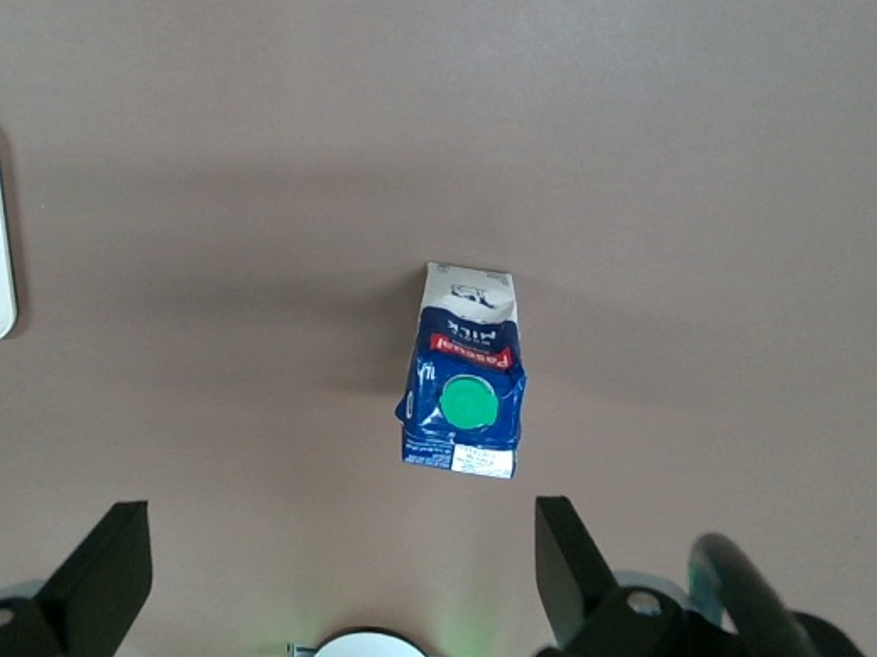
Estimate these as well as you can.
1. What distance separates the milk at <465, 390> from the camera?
About 40.0 centimeters from the camera.
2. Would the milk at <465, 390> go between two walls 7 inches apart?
yes
